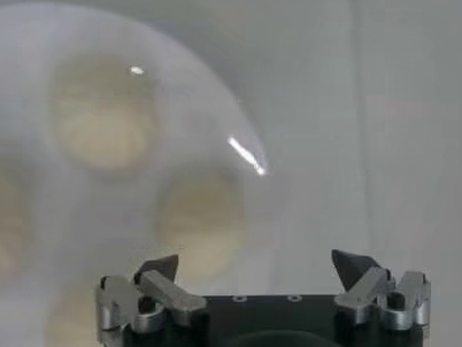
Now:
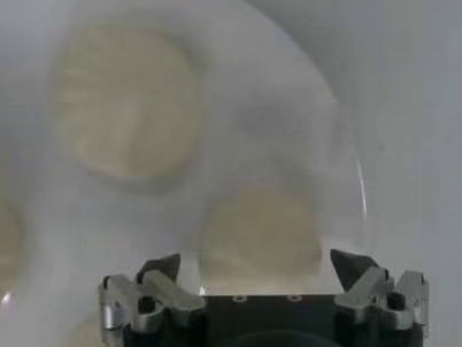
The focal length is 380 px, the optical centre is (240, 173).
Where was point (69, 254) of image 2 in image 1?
[62, 227]
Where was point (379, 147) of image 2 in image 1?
[278, 152]
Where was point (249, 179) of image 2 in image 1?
[192, 172]
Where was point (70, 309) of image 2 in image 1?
[63, 271]
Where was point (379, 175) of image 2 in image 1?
[280, 172]
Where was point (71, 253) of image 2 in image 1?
[64, 226]
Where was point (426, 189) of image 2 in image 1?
[312, 182]
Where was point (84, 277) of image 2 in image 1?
[74, 246]
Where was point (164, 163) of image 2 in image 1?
[132, 160]
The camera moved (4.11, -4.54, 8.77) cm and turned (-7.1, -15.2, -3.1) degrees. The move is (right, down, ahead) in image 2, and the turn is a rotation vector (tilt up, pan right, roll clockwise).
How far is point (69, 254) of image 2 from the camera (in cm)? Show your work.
Match in image 1: (62, 227)
Lens distortion: small
Corrected for the turn = (62, 227) rotated by (7.1, 15.2, 3.1) degrees = (174, 171)
Shift in x = 174 - 69 = 105 px
Pixels from centre = 174 - 240 = -66 px
Depth = (focal length * move right - pixels from centre * move ahead) / shift = (380 * 4.11 - (-66) * 8.77) / 105 = (1561.8 - (-578.82)) / 105 = 2140.62 / 105 = 20.4 cm
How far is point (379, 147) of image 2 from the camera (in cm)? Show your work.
Match in image 1: (278, 152)
Lens distortion: small
Corrected for the turn = (278, 152) rotated by (7.1, 15.2, 3.1) degrees = (389, 106)
Shift in y = 106 - 147 = -41 px
Pixels from centre = 106 - 173 = -67 px
Depth = (focal length * move down - pixels from centre * move ahead) / shift = (380 * (-4.54) - (-67) * 8.77) / (-41) = (-1725.2 - (-587.59)) / (-41) = -1137.61 / (-41) = 27.7 cm
